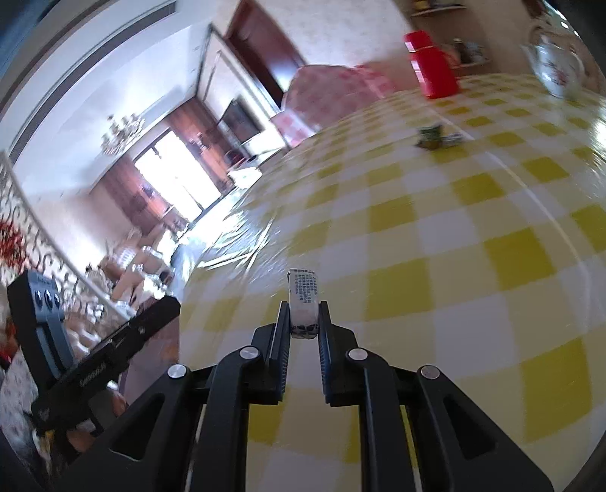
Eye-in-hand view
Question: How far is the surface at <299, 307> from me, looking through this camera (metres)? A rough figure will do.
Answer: 0.11 metres

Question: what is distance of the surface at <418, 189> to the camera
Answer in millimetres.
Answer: 269 millimetres

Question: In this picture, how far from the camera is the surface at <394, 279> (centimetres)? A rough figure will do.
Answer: 20 centimetres

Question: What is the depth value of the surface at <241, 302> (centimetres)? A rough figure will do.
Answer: 30 centimetres

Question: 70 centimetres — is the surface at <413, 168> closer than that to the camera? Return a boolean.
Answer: true

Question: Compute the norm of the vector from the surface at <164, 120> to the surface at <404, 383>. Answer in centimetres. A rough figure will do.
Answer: 580 centimetres

